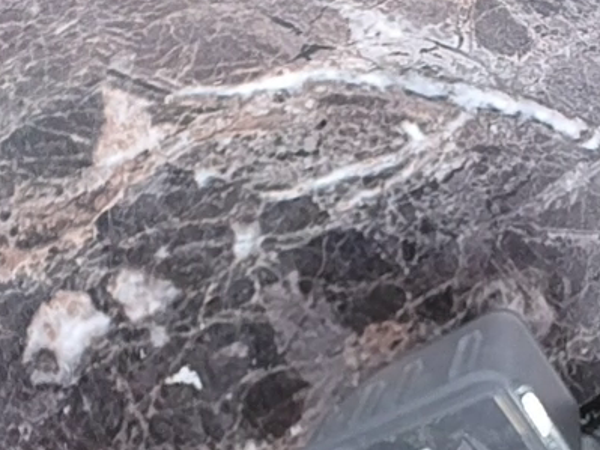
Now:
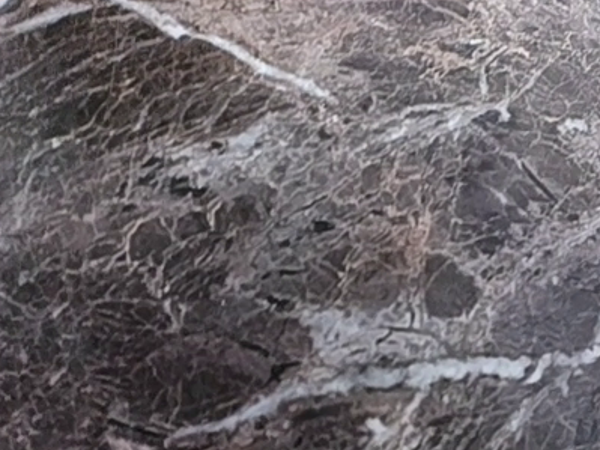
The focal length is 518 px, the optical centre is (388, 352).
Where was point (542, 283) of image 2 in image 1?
[597, 60]
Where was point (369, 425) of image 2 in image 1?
[405, 128]
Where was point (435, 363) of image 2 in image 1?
[483, 90]
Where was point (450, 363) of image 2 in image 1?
[500, 96]
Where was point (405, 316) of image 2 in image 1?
[453, 38]
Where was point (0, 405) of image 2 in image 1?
out of view
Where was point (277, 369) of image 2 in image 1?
[308, 48]
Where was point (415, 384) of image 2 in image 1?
[461, 103]
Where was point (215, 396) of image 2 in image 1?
[234, 61]
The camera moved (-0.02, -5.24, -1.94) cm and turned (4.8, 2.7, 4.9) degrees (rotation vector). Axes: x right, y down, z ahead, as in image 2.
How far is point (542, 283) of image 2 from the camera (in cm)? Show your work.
In image 1: (597, 60)
Lens distortion: too large to triangulate
Estimated depth ≈ 14.3 cm
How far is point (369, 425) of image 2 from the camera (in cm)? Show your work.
In image 1: (405, 128)
Lens distortion: too large to triangulate
Estimated depth ≈ 11.8 cm
